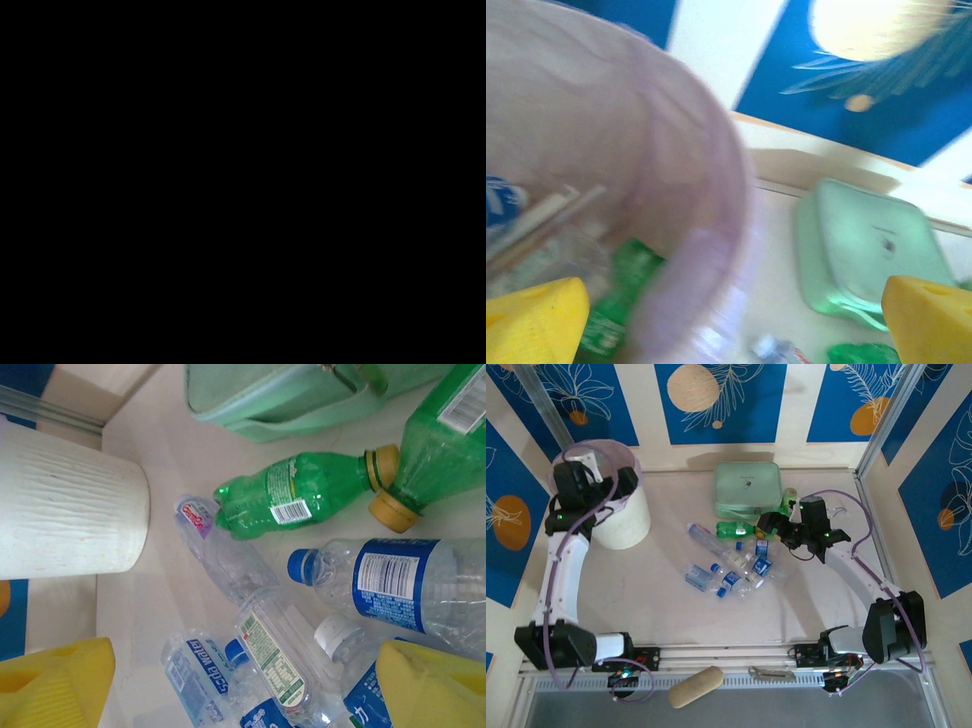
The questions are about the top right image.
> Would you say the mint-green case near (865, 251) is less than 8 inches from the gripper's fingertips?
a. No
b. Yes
a. No
